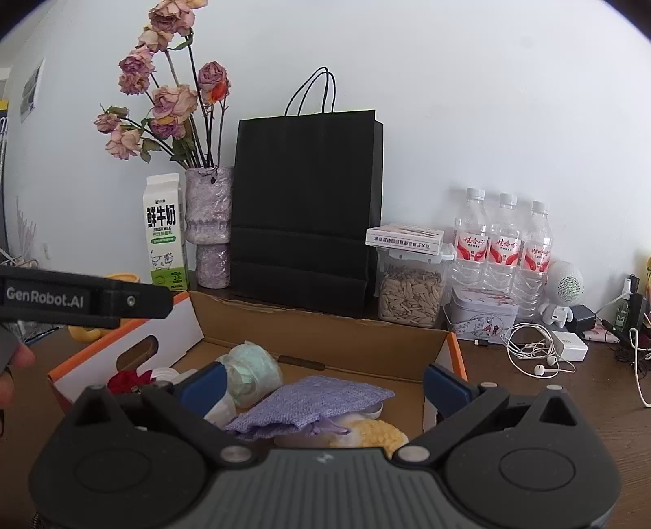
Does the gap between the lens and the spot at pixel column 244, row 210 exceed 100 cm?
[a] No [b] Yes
[a]
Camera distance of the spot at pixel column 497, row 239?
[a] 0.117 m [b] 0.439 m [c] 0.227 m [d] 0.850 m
[b]
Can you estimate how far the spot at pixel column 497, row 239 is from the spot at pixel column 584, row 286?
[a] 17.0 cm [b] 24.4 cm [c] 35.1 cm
[b]
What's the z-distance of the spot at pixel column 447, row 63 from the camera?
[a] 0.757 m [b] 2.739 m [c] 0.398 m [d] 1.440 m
[c]
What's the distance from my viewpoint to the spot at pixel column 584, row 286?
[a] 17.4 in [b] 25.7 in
[a]
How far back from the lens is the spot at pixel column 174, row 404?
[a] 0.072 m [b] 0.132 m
[a]
